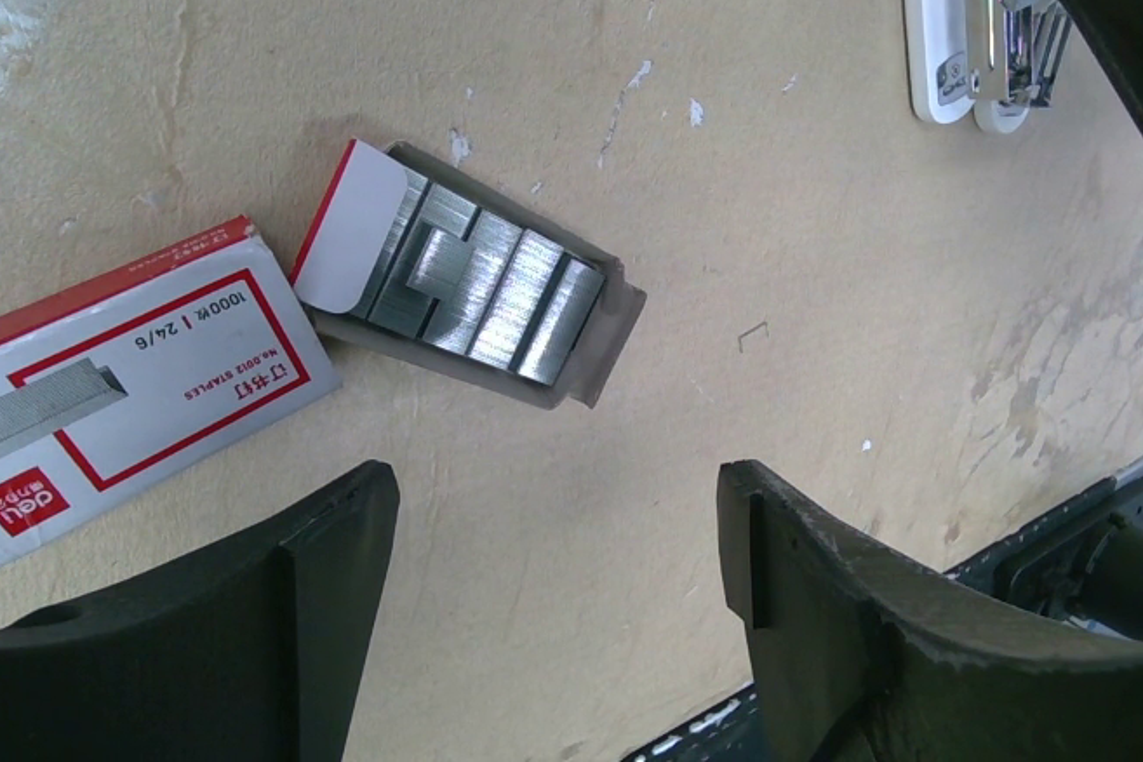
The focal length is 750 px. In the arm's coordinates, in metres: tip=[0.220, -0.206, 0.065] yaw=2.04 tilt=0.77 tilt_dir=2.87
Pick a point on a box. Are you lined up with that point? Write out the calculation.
Box: at (32, 418)
Going straight down, the gripper lands at: (453, 394)
Gap right in the image ≈ -0.084 m
Gap up in the image ≈ 0.017 m, ignoring height (the point only appears below the landing spot because of the viewpoint)
Image right, in the arm's axes = (cos(yaw), sin(yaw)) = (cos(2.04), sin(2.04)) = (-0.452, 0.892)
Image up, in the arm's axes = (-sin(yaw), cos(yaw)) = (-0.892, -0.452)
Move = gap right × image right + gap up × image up = -0.084 × (-0.452, 0.892) + 0.017 × (-0.892, -0.452) = (0.023, -0.083) m
Target = tip + move = (0.220, -0.206) + (0.023, -0.083) = (0.243, -0.289) m
Distance to move = √(0.023² + (-0.083)²) = 0.086 m
Lined up (within 0.02 m)? 0.086 ≥ 0.02, so no
